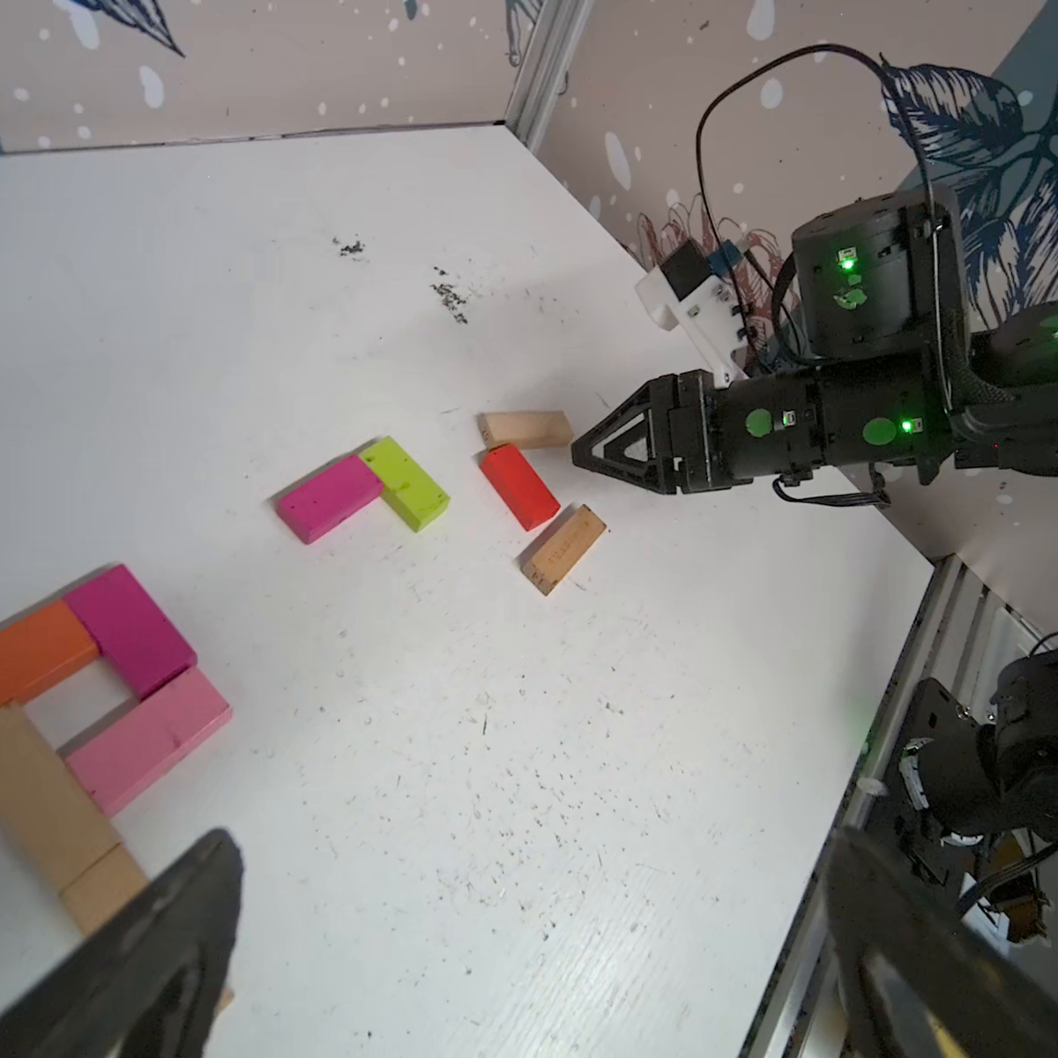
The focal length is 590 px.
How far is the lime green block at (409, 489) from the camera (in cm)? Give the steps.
Real size ~ 6.6 cm
Edges: (368, 444), (436, 518)
Size in pixels = sqrt((436 - 368)**2 + (518 - 444)**2) = 100 px
Distance = focal length * real size / size in pixels = 590 * 6.6 / 100 = 38.9 cm
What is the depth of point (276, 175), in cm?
52.5
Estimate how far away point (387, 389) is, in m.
0.45
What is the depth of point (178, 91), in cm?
50.1
